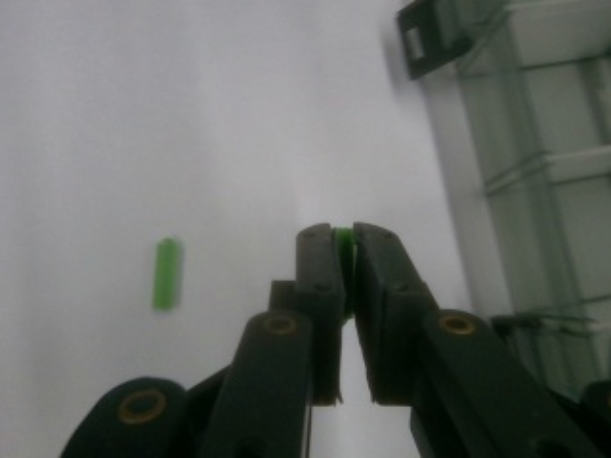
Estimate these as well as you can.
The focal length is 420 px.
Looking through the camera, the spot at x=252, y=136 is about 6.3 inches away.
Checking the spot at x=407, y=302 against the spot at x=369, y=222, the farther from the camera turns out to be the spot at x=369, y=222.
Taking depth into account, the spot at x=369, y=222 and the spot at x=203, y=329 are 2.8 inches apart.
